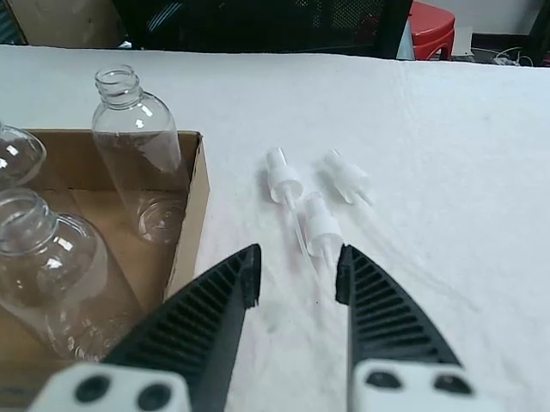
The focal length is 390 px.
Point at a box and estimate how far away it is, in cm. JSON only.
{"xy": [157, 270], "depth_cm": 24.7}
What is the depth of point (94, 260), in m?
0.16
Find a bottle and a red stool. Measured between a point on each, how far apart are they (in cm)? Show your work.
Bottle: pixel (136, 141), depth ≈ 19.7 cm
Red stool: pixel (432, 23), depth ≈ 94.2 cm
Offset across the image ≈ 60.8 cm
Depth offset = 94.2 − 19.7 = 74.5 cm
Distance = √(offset across the image² + depth offset²) = √(60.8² + 74.5²) = 96.2 cm
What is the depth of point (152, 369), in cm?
7.9
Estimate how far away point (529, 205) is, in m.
0.28
